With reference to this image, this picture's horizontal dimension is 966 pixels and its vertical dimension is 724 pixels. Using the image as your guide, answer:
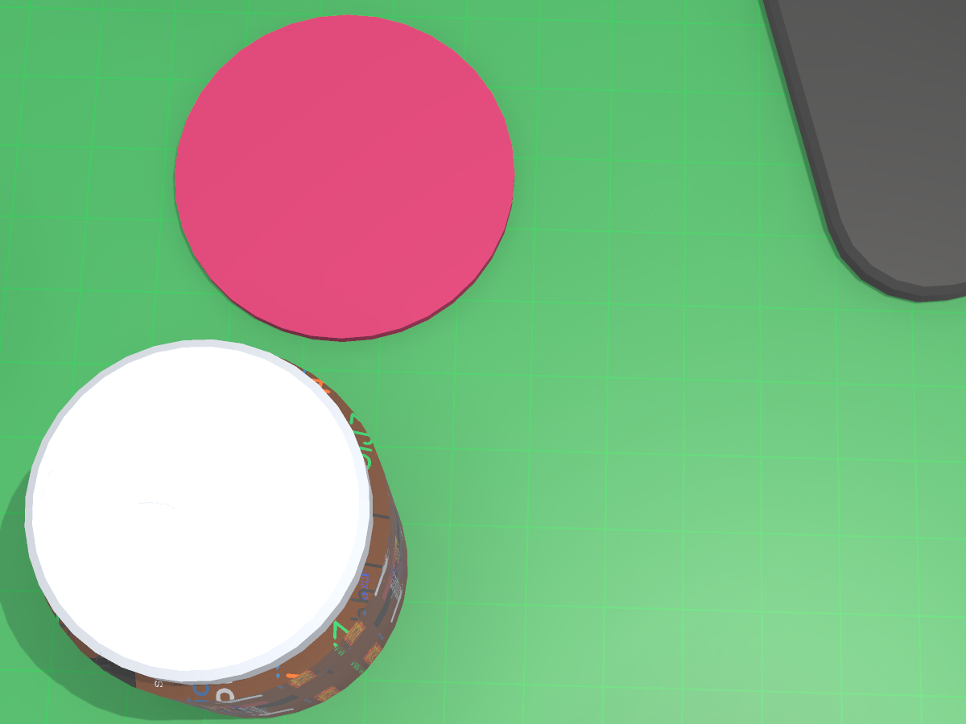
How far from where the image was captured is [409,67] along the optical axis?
506 mm

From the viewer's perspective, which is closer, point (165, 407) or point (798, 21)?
point (165, 407)

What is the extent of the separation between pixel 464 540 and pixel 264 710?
0.073m

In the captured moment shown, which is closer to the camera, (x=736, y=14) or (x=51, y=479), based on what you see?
(x=51, y=479)

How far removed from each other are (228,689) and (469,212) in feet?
0.535

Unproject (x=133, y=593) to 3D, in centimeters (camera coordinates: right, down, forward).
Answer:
(-6.9, 4.6, 37.0)

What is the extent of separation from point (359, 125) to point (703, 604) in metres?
0.155

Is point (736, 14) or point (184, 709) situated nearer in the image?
point (184, 709)

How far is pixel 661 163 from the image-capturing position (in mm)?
504

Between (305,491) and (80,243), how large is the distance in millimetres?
156

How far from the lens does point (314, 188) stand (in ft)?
1.637

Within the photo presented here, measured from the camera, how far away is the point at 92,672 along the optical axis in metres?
0.475

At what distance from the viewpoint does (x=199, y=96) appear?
1.657ft

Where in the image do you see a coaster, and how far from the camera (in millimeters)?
[344, 178], 500 millimeters

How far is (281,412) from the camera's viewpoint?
0.378m

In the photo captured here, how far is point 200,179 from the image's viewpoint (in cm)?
50.0

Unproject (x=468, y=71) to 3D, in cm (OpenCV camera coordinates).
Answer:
(-0.4, -7.8, 50.6)

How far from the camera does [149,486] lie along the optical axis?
1.229 ft
